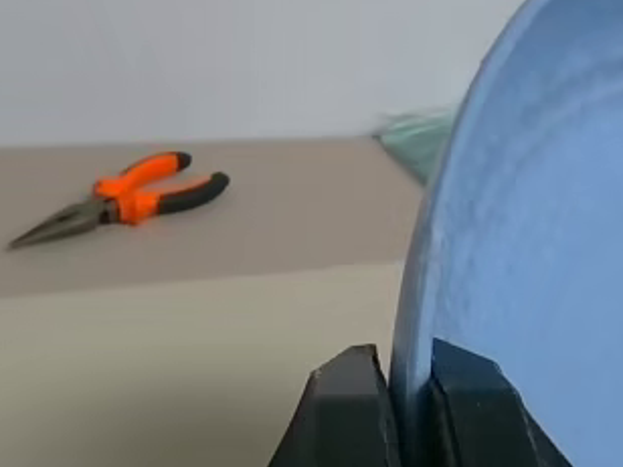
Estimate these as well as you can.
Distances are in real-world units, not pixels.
Could you work out the distance between the spot at pixel (603, 168) and the spot at pixel (494, 387)? A rough figure will do.

79 millimeters

need distance the spot at pixel (498, 330) to the spot at pixel (522, 451)
A rough figure will do.

51 millimeters

Do you think the spot at pixel (522, 451) or the spot at pixel (575, 318) is closer to the camera?

The spot at pixel (522, 451)

How far does the spot at pixel (498, 330) lie from the point of view of this shot? A rough figure will do.

120 millimeters

Camera distance of the spot at pixel (502, 269)? A rough figure will do.

124 millimeters

Determine whether the spot at pixel (603, 168) or the spot at pixel (494, 387) is closer to the camera.

The spot at pixel (494, 387)

what depth is the spot at pixel (585, 37) at
A rough figure will do.

139 millimeters

